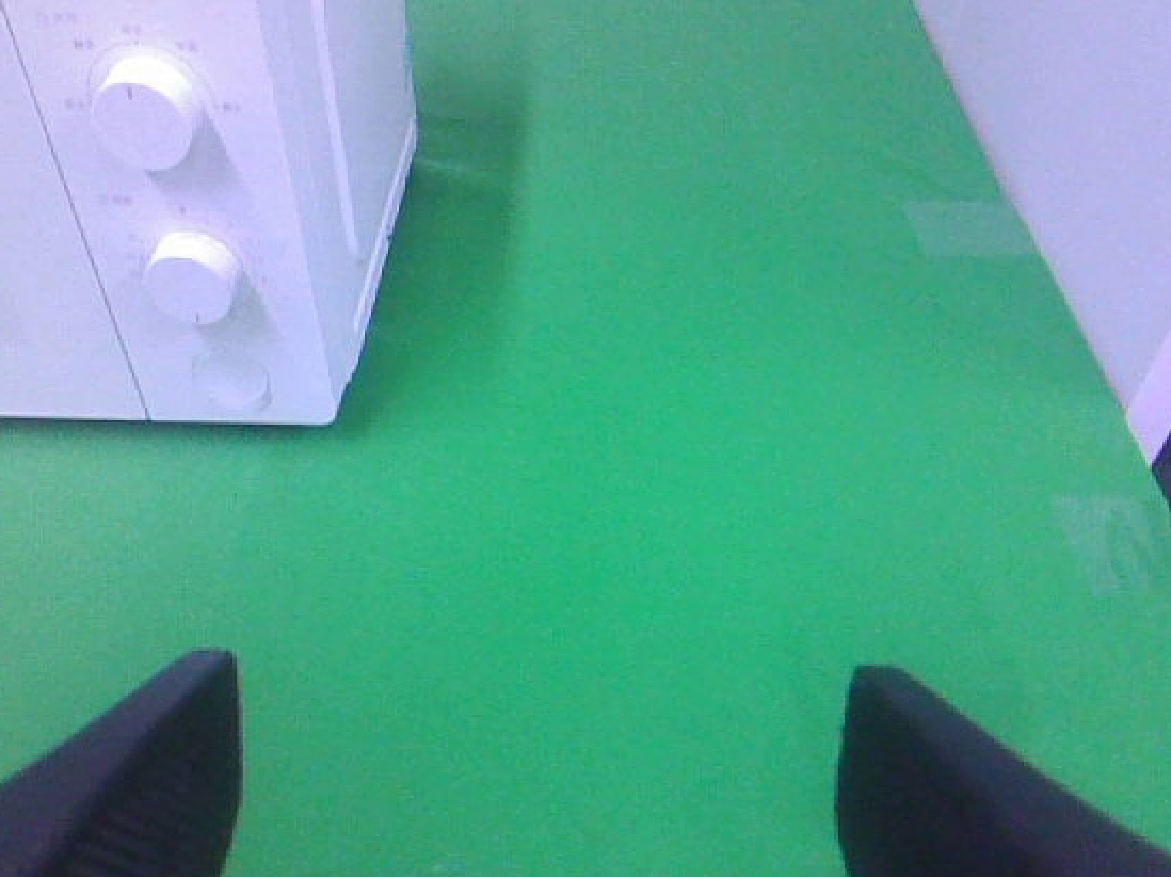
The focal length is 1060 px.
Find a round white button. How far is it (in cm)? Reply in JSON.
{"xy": [193, 274], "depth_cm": 43.3}
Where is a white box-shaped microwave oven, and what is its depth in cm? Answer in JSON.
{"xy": [135, 184], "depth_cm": 42.2}
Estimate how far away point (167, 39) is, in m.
0.381
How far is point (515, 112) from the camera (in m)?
0.741
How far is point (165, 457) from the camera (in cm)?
51.6
